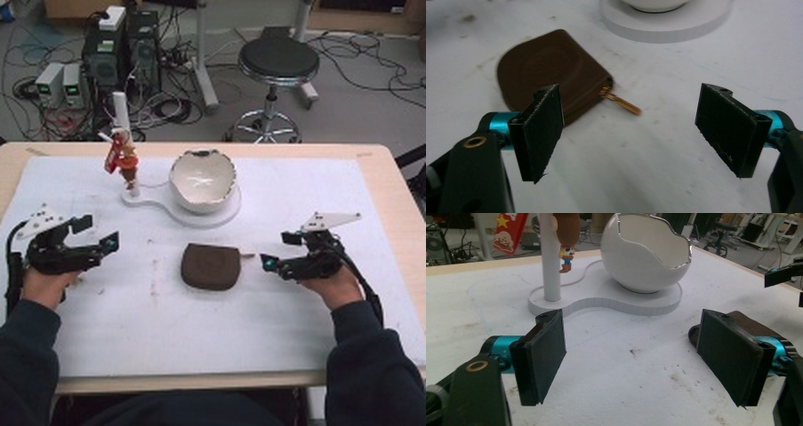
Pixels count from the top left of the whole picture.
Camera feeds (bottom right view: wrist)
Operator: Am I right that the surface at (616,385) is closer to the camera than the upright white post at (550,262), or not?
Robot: yes
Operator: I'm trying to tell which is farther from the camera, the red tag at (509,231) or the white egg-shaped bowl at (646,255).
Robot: the white egg-shaped bowl
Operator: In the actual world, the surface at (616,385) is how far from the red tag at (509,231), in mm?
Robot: around 170 mm
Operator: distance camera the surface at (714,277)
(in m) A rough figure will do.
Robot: around 0.45 m
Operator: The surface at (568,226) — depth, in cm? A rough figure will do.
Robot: around 17 cm
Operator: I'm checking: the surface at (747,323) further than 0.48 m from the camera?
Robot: no
